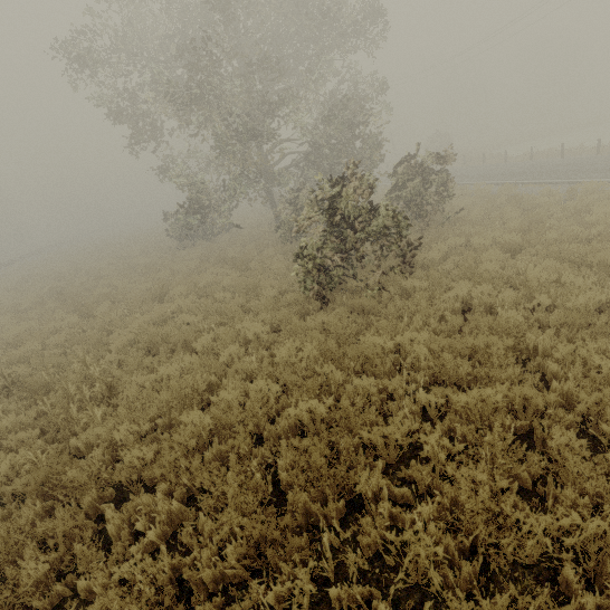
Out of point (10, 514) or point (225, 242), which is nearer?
point (10, 514)

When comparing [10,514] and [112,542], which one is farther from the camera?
[10,514]

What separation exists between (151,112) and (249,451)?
20656 millimetres

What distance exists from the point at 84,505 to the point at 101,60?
2014cm

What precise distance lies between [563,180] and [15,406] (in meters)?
22.6

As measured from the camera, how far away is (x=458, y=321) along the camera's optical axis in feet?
21.9

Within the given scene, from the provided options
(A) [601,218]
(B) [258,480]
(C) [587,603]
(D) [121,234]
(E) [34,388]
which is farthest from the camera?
(D) [121,234]

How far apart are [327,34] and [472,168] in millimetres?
17378

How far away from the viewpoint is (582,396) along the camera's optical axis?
13.7 ft

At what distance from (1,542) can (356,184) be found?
8.39 m

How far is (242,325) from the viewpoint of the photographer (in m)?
8.59

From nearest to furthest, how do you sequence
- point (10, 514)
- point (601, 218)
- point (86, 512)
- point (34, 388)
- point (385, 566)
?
point (385, 566) → point (86, 512) → point (10, 514) → point (34, 388) → point (601, 218)

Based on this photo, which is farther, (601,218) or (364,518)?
(601,218)

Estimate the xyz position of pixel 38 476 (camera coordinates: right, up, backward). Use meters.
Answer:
(-3.65, -2.36, -4.84)

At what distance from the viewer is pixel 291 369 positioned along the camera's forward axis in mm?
6581

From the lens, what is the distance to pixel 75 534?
414 centimetres

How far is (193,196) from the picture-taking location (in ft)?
53.8

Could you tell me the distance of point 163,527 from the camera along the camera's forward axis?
13.3 feet

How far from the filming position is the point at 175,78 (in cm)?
2093

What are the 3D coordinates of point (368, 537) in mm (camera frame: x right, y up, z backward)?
(618, -2284, -3400)

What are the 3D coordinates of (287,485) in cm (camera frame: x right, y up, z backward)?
(-21, -221, -428)
